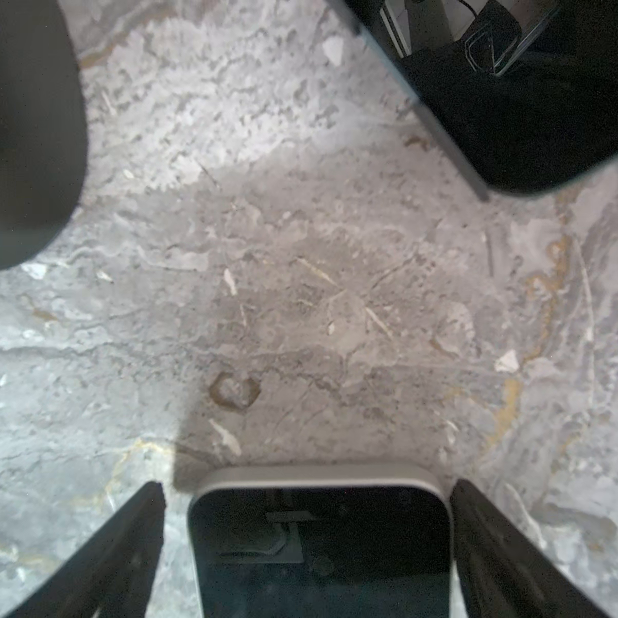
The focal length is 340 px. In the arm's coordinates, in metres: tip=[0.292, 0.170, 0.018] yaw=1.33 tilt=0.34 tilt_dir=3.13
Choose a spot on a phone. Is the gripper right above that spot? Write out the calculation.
Phone: at (313, 542)
Where the gripper would land: (300, 499)
Error right in the image ~ 0.003 m
Error up in the image ~ -0.009 m
Image right, in the arm's axes = (cos(yaw), sin(yaw)) = (cos(1.33), sin(1.33)) = (0.238, 0.971)
Image up, in the arm's axes = (-sin(yaw), cos(yaw)) = (-0.971, 0.238)
Move = error right * image right + error up * image up = 0.003 * (0.238, 0.971) + (-0.009) * (-0.971, 0.238) = (0.009, 0.001) m
New position = tip + move = (0.292, 0.170) + (0.009, 0.001) = (0.301, 0.171) m
Distance to move = sqrt(0.009**2 + 0.001**2) = 0.009 m
Lined up (within 0.02 m)? 0.009 < 0.02, so yes
